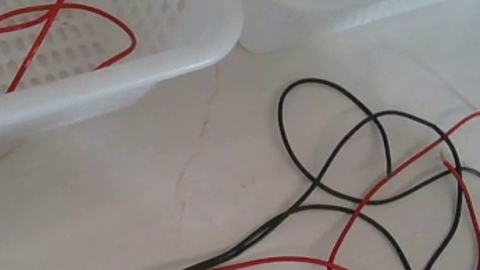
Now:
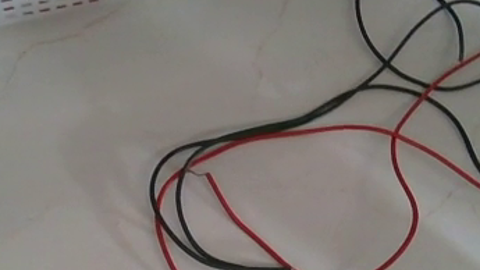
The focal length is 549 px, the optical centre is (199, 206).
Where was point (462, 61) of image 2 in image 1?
[391, 172]
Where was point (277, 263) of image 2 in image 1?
out of view
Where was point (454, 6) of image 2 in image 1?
[378, 117]
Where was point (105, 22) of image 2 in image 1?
[7, 160]
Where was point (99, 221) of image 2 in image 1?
out of view
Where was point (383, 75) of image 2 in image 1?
[313, 194]
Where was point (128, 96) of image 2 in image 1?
[37, 245]
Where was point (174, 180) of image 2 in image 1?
out of view
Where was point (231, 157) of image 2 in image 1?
out of view
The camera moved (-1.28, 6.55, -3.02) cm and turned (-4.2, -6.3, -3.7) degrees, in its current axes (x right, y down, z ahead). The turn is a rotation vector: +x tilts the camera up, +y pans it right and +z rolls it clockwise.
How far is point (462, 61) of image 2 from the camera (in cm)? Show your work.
In image 1: (391, 172)
Lens distortion: small
Corrected for the turn = (391, 172) rotated by (4.2, 6.3, 3.7) degrees = (467, 144)
Parallax in y = 144 - 61 = 83 px
Pixels from centre = 144 - 206 = -62 px
Depth = (focal length · move down - pixels from centre · move ahead) / parallax = (549 · 6.55 - (-62) · (-3.02)) / 83 = (3595.95 - 187.24) / 83 = 3408.71 / 83 = 41.1 cm
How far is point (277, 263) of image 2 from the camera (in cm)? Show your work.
In image 1: out of view, so can't triangulate
Depth by eye ≈ 34.4 cm
